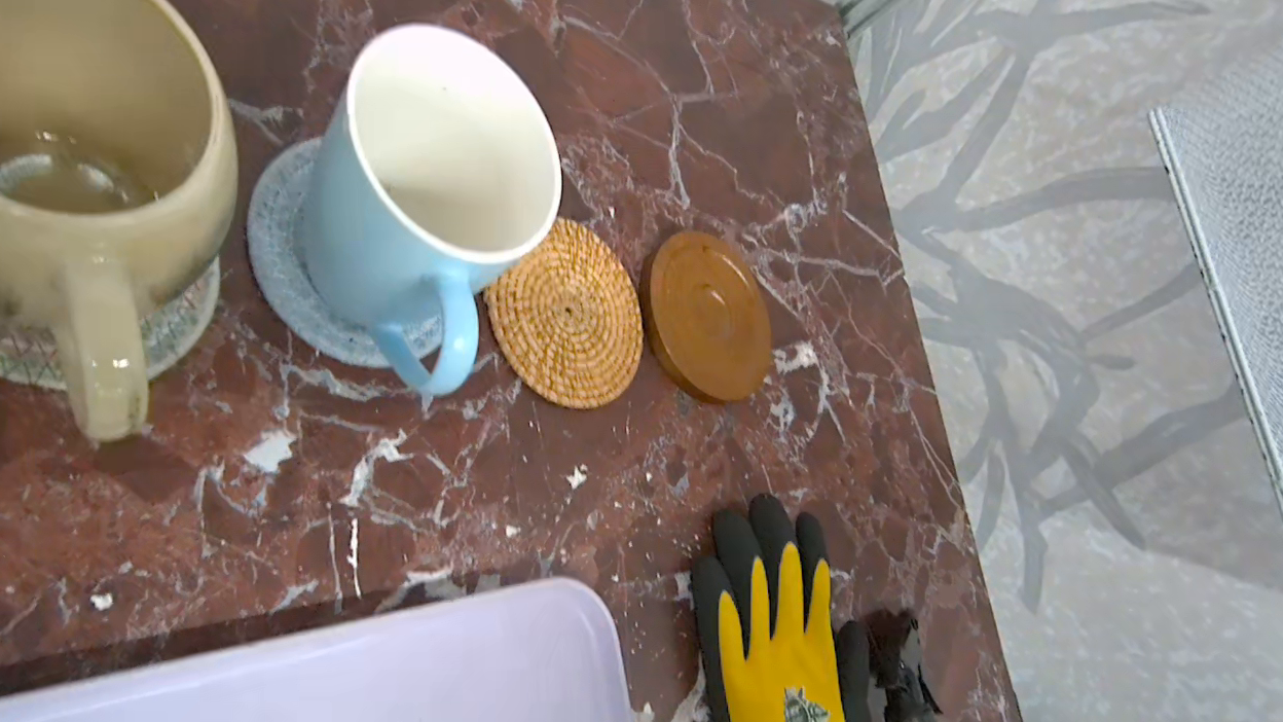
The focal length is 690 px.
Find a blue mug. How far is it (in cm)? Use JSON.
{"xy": [448, 179], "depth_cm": 30.9}
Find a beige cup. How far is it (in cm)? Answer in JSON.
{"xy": [23, 84], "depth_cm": 23.4}
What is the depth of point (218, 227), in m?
0.227
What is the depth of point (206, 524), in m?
0.273
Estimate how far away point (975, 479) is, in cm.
66.1
